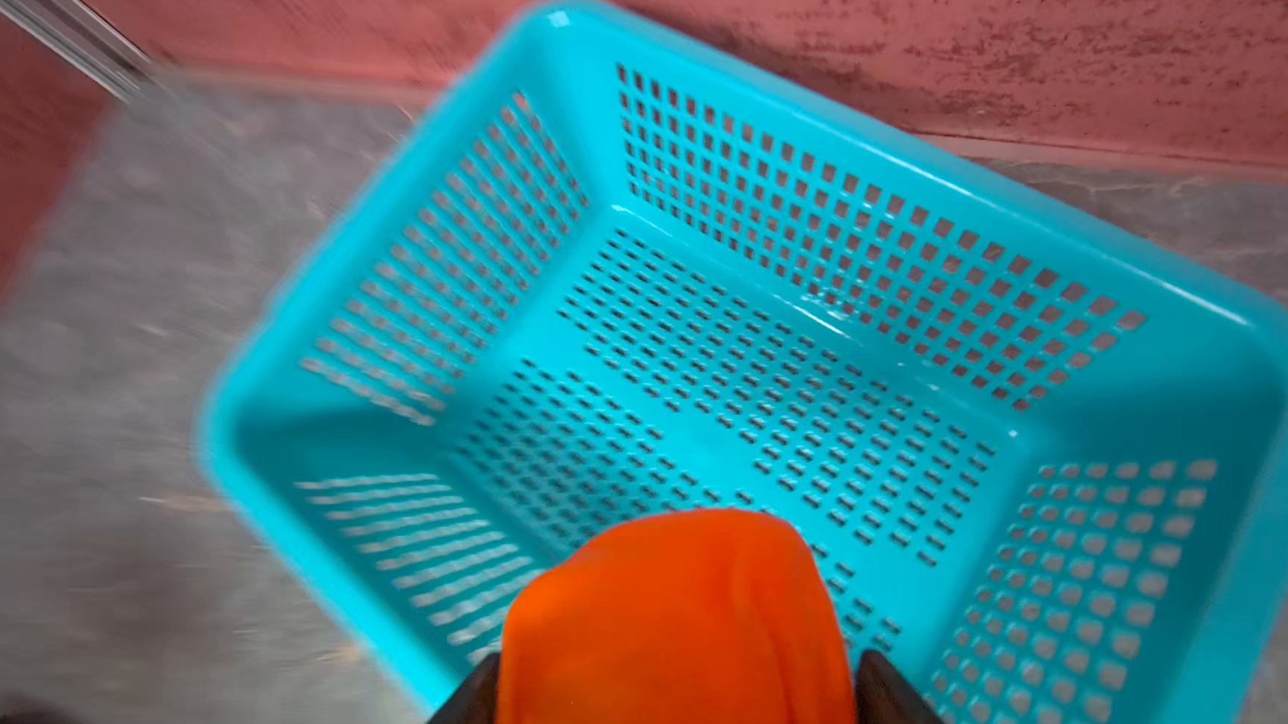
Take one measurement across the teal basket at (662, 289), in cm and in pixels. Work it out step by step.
Real size ≈ 37.1 cm
Opposite edges: (308, 261), (1249, 677)
Size in pixels = sqrt((1249 - 308)^2 + (677 - 261)^2) = 1029 px
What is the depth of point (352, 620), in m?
0.18
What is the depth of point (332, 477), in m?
0.23
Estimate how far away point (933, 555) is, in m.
0.25
